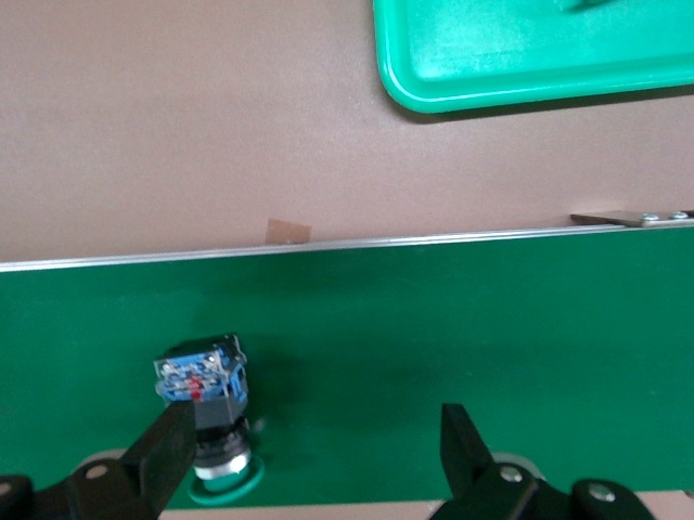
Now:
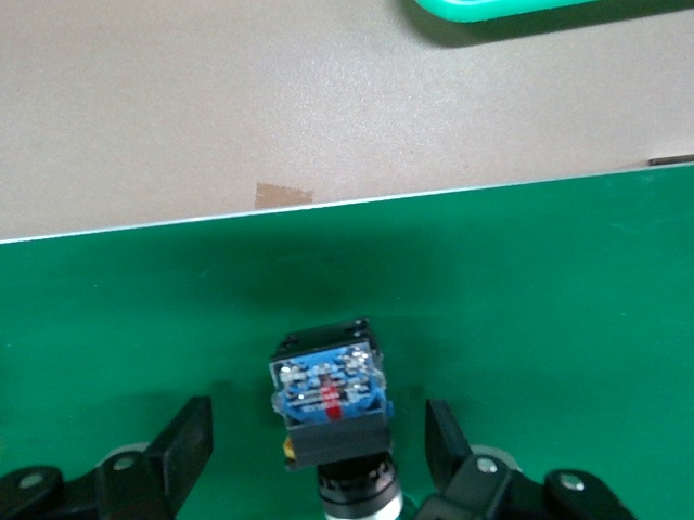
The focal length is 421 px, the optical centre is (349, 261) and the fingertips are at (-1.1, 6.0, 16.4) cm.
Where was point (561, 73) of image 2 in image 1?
[504, 146]
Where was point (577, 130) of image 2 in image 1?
[515, 190]
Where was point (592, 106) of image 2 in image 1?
[527, 173]
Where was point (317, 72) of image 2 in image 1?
[317, 137]
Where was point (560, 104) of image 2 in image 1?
[502, 170]
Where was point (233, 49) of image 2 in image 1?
[255, 118]
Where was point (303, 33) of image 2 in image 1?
[308, 109]
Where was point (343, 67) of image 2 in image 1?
[337, 135]
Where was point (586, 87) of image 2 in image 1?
[523, 158]
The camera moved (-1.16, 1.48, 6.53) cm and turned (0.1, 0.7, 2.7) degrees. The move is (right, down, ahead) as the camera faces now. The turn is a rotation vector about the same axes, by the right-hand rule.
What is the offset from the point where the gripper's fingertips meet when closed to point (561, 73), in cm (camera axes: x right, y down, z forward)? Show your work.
Match in image 1: (504, 146)
Lens distortion: small
With the camera's turn undone = (504, 146) rotated by (-0.1, -0.7, -2.7) degrees = (493, 140)
Shift in x = 493 − 561 = -68 px
Pixels from centre = 493 − 349 = 144 px
Depth = (focal length × move right − pixels from centre × move ahead) ÷ shift = (421 × (-1.16) − 144 × 6.53) ÷ (-68) = (-488.36 − 940.32) ÷ (-68) = -1428.68 ÷ (-68) = 21.0 cm
Right of the camera ≈ 10.7 cm
Down from the camera ≈ -9.5 cm
From the fingertips = (right, down, depth) − fingertips = (10.7, -9.5, 21.0) − (-1.1, 6.0, 16.4) = (11.8, -15.5, 4.6) cm
Between the fingers? no
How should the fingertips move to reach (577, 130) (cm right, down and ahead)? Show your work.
Match in image 1: (515, 190)
Lens distortion: small
With the camera's turn undone = (515, 190) rotated by (-0.1, -0.7, -2.7) degrees = (506, 184)
Shift in x = 506 − 577 = -71 px
Pixels from centre = 506 − 349 = 157 px
Depth = (focal length × move right − pixels from centre × move ahead) ÷ shift = (421 × (-1.16) − 157 × 6.53) ÷ (-71) = (-488.36 − 1025.21) ÷ (-71) = -1513.57 ÷ (-71) = 21.3 cm
Right of the camera ≈ 11.6 cm
Down from the camera ≈ -6.8 cm
From the fingertips = (right, down, depth) − fingertips = (11.6, -6.8, 21.3) − (-1.1, 6.0, 16.4) = (12.7, -12.8, 4.9) cm
Between the fingers? no
